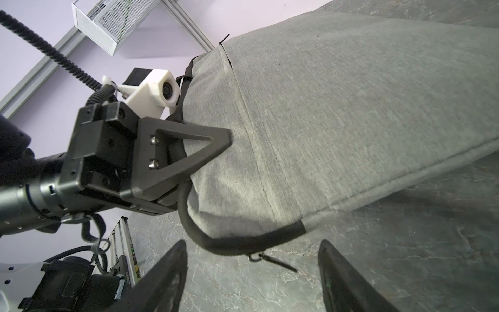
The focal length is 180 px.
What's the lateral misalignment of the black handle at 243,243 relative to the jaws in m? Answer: left by 0.004
